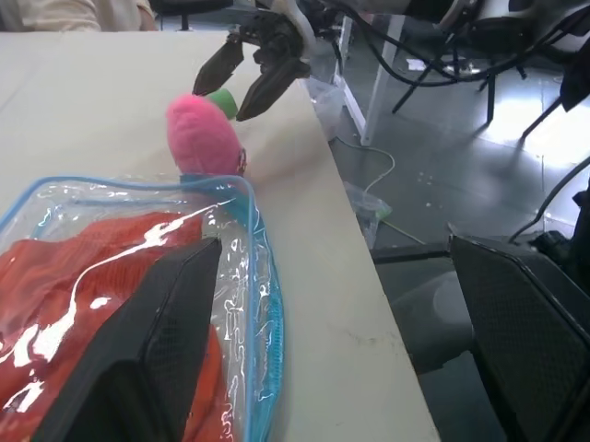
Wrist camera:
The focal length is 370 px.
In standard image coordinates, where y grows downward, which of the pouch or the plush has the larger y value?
the pouch

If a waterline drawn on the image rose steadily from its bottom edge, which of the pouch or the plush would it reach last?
the plush

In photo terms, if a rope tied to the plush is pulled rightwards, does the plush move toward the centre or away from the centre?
toward the centre

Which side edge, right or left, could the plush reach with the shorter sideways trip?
left

